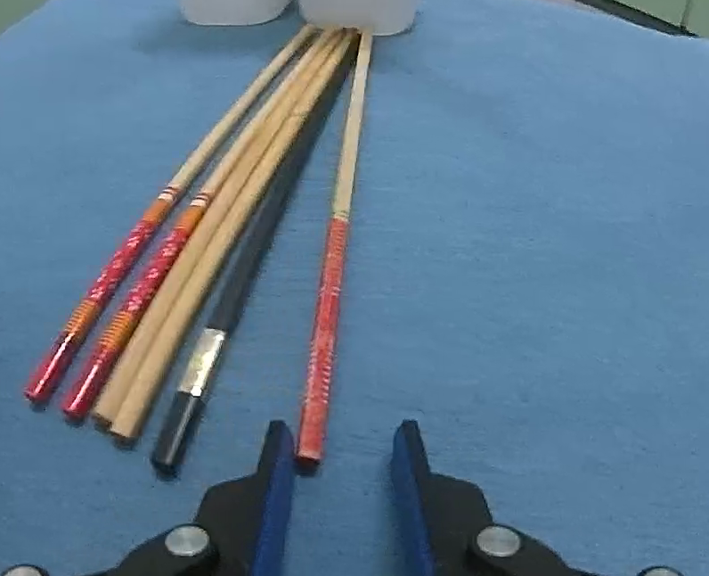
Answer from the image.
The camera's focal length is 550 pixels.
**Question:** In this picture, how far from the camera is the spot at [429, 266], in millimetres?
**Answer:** Around 168 millimetres.

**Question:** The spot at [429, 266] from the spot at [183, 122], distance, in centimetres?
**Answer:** Estimated: 12.8 centimetres.

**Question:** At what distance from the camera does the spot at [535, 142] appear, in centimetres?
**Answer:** The depth is 21.6 centimetres.

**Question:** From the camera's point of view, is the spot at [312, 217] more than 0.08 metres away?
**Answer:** yes

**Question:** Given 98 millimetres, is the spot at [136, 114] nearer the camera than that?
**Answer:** no

